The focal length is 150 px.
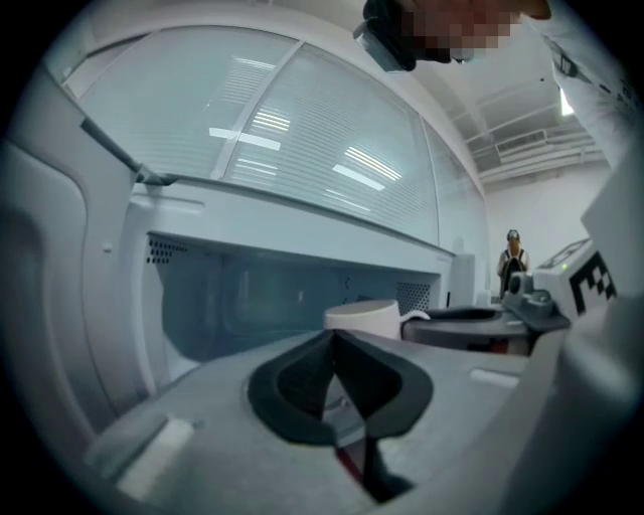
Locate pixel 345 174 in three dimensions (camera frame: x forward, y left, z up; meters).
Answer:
(0.621, -0.100, 0.362)

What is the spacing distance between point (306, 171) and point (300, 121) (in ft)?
0.898

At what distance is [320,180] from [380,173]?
37.8 cm

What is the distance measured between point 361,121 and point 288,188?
68.5 cm

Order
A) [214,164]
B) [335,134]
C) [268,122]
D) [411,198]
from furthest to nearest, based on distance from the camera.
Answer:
[411,198]
[335,134]
[268,122]
[214,164]

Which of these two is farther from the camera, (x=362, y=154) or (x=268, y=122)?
(x=362, y=154)

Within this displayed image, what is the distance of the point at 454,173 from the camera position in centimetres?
128.6

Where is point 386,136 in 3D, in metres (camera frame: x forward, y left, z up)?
(0.784, -0.409, 0.772)

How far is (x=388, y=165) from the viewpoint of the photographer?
0.758 metres

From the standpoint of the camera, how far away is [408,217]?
79.2 cm

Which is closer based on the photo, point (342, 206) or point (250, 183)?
point (250, 183)

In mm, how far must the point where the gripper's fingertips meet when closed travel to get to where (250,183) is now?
508

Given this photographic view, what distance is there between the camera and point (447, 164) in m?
1.215

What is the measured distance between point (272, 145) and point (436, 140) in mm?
1785

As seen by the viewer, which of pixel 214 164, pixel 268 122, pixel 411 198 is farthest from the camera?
pixel 411 198

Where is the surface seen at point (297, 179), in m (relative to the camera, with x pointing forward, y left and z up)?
(0.524, 0.096, 0.285)

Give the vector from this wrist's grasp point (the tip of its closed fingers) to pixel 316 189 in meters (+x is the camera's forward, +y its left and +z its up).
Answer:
(0.446, 0.034, 0.310)

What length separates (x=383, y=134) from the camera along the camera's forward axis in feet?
2.542

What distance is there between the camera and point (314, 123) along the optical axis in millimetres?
568

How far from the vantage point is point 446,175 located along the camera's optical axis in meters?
1.147

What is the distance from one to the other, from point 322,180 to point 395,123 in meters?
0.933

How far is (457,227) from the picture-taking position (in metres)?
1.153

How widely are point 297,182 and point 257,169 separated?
0.150 metres

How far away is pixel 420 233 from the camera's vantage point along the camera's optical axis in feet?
2.748

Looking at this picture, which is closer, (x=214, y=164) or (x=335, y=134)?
(x=214, y=164)

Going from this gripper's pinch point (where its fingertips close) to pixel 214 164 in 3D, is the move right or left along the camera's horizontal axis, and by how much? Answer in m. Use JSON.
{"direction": "left", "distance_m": 0.363}
